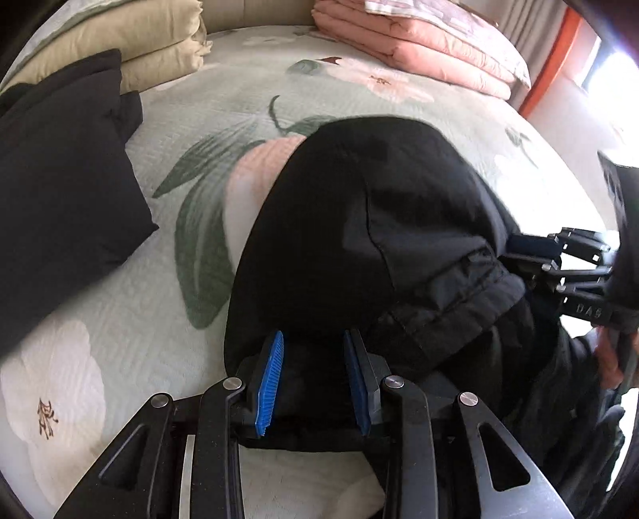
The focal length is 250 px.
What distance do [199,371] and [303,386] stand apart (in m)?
0.057

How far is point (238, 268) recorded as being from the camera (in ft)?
0.425

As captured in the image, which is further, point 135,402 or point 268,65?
point 268,65

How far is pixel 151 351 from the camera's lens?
4.57 inches

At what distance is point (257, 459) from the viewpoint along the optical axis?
0.332ft

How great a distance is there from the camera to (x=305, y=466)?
10.2 centimetres

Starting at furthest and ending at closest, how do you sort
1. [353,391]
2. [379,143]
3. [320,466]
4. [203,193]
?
[203,193] > [379,143] > [320,466] > [353,391]

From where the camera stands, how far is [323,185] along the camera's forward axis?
0.124m

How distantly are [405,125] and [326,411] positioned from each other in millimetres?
180

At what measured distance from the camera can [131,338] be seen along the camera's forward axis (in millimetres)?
117

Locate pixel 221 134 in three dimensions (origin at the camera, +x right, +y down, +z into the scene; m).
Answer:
(-0.091, -0.134, 0.202)

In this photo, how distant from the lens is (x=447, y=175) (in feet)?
0.430

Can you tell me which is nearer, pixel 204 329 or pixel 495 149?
pixel 204 329

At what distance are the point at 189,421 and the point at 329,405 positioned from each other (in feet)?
0.223

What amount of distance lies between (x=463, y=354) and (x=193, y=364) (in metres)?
0.144

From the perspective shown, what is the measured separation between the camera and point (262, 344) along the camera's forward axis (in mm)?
115

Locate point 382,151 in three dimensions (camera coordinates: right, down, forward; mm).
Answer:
(39, -70, 128)

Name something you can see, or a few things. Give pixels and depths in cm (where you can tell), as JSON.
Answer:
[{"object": "folded black garment", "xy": [60, 179]}, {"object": "folded pink quilt", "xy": [421, 39]}, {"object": "large black jacket", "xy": [359, 223], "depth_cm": 11.8}, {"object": "floral bedspread", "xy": [179, 119], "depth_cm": 21.2}]
